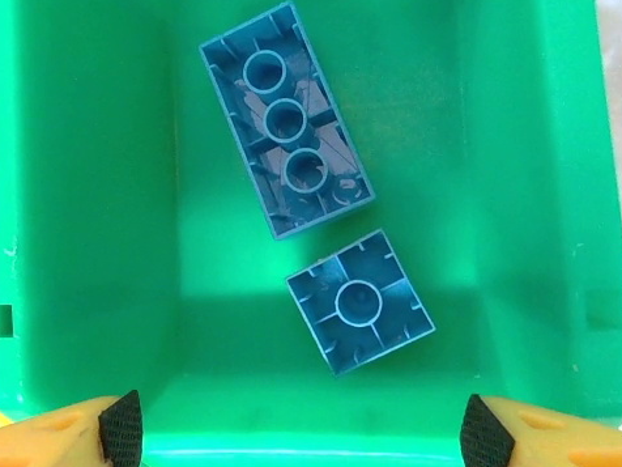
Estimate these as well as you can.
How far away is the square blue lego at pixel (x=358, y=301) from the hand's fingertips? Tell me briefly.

About 59 mm straight-line.

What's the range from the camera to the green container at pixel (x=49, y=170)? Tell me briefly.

Roughly 111 mm.

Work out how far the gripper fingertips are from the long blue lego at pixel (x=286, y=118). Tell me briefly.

91 mm away.

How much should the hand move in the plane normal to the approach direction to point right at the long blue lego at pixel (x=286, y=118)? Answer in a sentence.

Aligning the claw with the long blue lego at pixel (x=286, y=118) in the end effector's frame takes 3 mm left and 35 mm up.

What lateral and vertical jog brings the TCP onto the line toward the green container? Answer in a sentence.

The offset is 54 mm left and 35 mm up.

